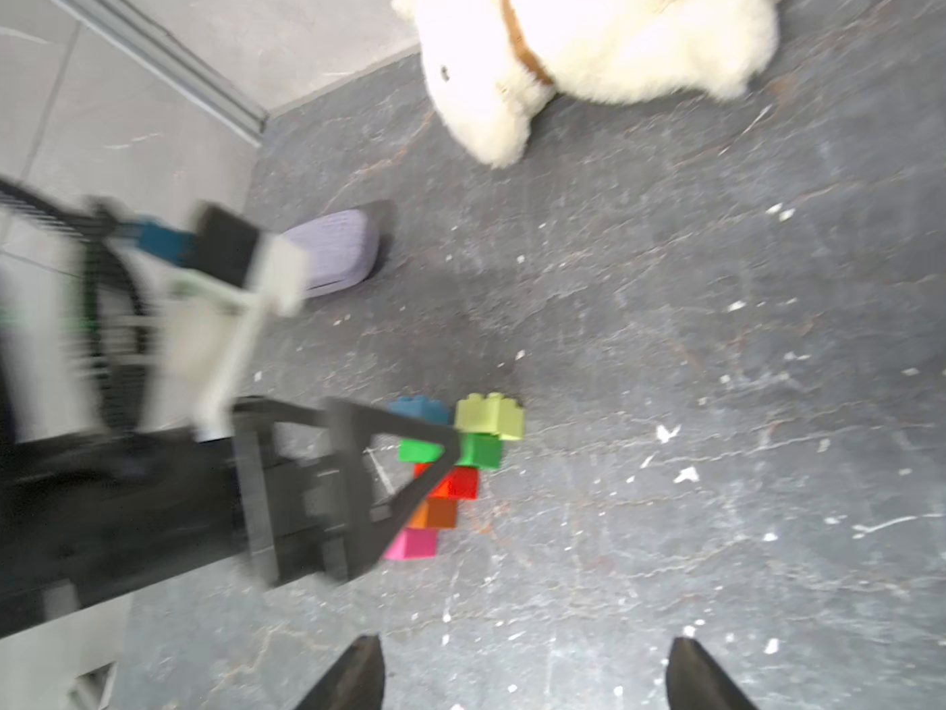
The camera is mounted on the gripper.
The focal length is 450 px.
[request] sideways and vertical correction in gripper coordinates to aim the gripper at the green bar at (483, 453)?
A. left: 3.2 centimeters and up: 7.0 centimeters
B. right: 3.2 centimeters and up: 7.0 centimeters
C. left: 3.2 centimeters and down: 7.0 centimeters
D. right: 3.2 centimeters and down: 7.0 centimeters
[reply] C. left: 3.2 centimeters and down: 7.0 centimeters
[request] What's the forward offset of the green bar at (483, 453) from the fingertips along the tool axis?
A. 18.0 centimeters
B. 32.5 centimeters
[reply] A. 18.0 centimeters
